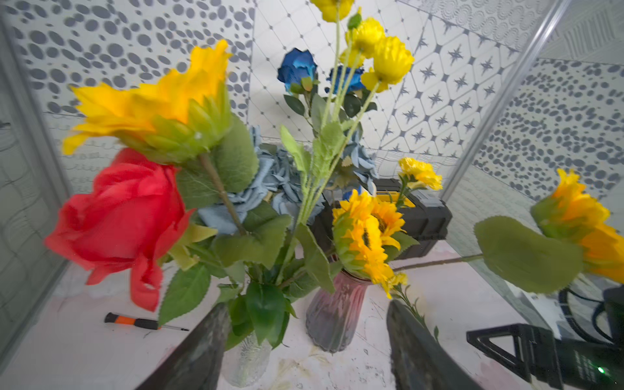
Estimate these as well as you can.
Question: If the red rose at 120,226 and the yellow bloom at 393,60 were lined up directly in front of the lens without changing how far each is from it, which would be at least partly hidden, the red rose at 120,226 or the yellow bloom? Return JSON.
Answer: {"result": "the yellow bloom"}

Question: To crop the yellow bloom out of this picture while leaving the red rose at 120,226 in, which edge, left or right, should the crop come from? Return JSON.
Answer: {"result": "right"}

